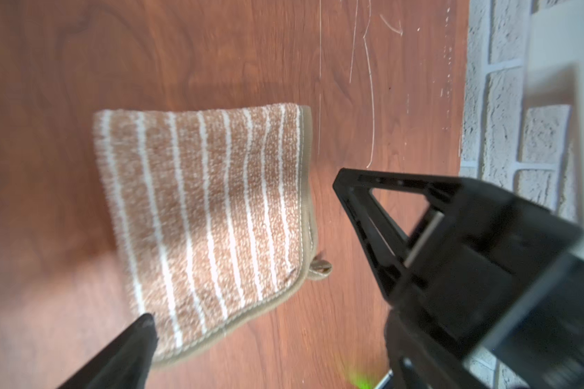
Prompt: How far away along the pointing direction is the dishcloth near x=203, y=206 from the gripper fingertips in meters? Roughly is fine.
Response: 0.06

Prompt: Could you tell me how far to the left or right the dishcloth is from the fingers in meters? Roughly is fine.
Response: left 0.04

Prompt: To aim at the dishcloth, must I shift up or down in what my camera sees?
Response: up

